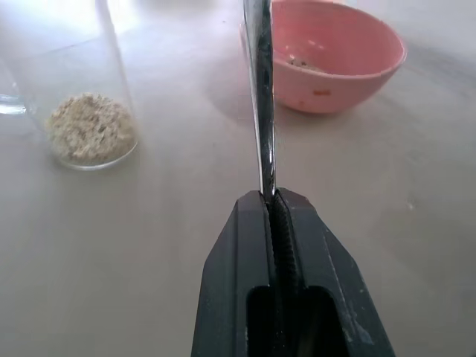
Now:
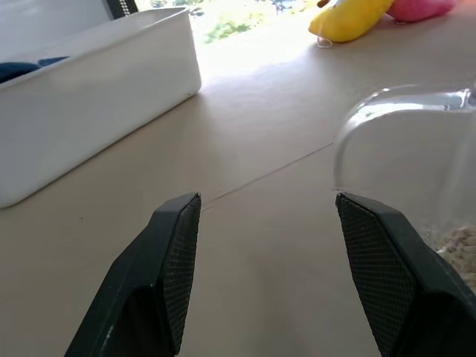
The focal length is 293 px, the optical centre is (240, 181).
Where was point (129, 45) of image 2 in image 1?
out of view
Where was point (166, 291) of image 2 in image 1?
on the gripper
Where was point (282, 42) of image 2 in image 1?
out of view
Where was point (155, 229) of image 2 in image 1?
on the gripper
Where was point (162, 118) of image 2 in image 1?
out of view
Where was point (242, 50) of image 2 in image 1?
out of view
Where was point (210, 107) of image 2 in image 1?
out of view
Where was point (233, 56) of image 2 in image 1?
out of view
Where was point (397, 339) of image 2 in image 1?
on the gripper
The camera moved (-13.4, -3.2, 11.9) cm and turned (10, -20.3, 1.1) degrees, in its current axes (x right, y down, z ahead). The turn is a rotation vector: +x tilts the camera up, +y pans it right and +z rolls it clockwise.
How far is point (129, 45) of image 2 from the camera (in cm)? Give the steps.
In image 1: out of view, so can't triangulate
Depth by eye ≈ 28.2 cm
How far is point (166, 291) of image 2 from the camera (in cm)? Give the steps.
In image 1: it moves with the camera, so can't triangulate
Depth by eye ≈ 6.2 cm
